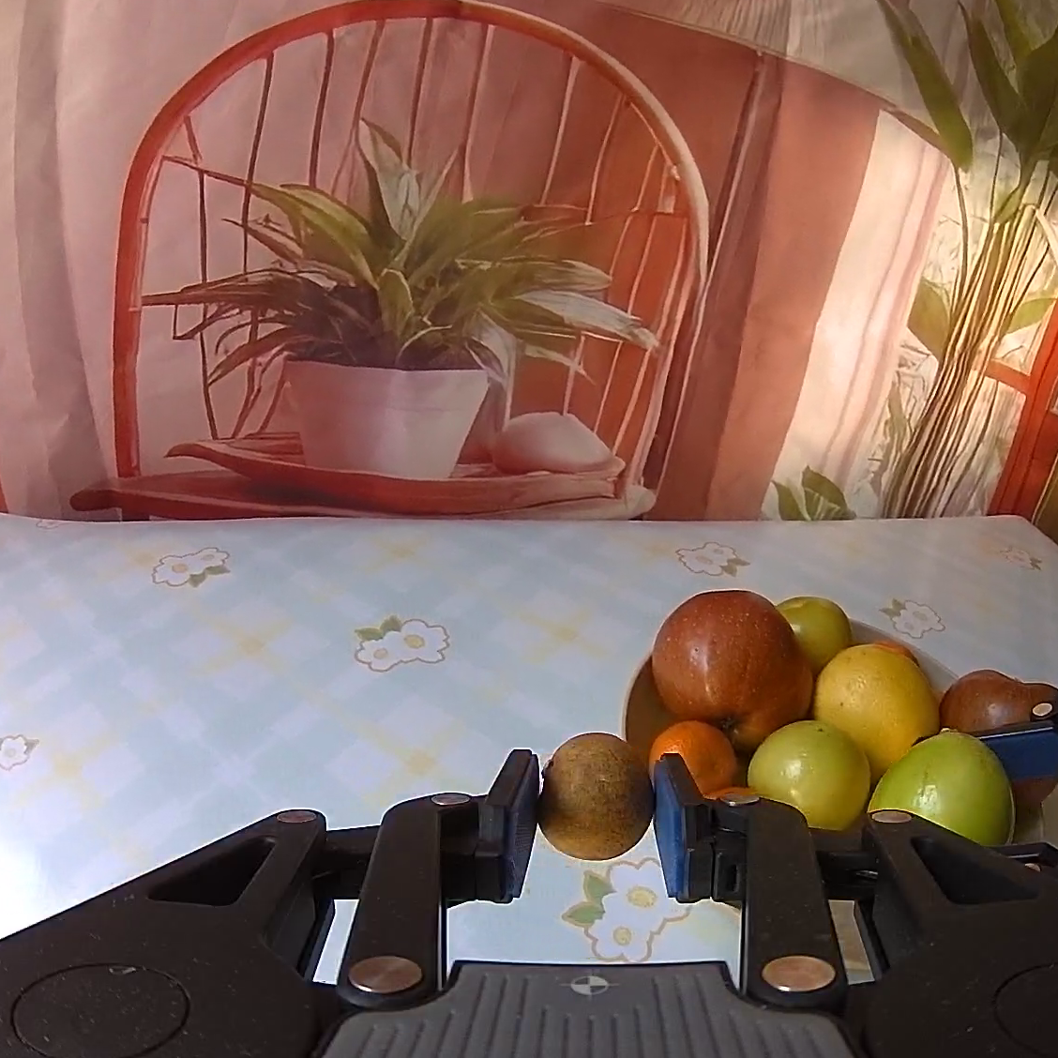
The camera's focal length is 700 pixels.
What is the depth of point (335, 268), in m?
0.39
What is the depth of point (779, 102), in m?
0.38
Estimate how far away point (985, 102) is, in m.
0.40
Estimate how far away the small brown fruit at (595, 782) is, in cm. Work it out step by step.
Real size ≈ 2.8 cm
Edge pixels: (595, 733), (595, 859)
Size in the image = 859 - 733 = 126 px
Distance = focal length · real size / size in the image = 700 · 2.8 / 126 = 15.6 cm
